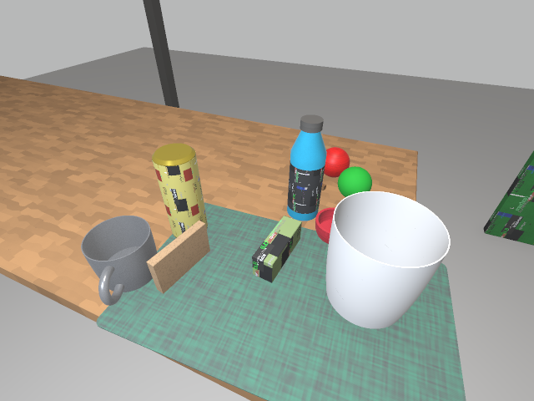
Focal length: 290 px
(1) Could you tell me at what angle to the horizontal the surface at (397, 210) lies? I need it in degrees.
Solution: 89 deg
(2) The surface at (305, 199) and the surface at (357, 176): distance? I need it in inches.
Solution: 4.0 inches
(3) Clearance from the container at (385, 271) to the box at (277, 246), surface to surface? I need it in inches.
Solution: 2.1 inches
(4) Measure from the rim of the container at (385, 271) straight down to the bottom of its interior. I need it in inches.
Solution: 4.2 inches
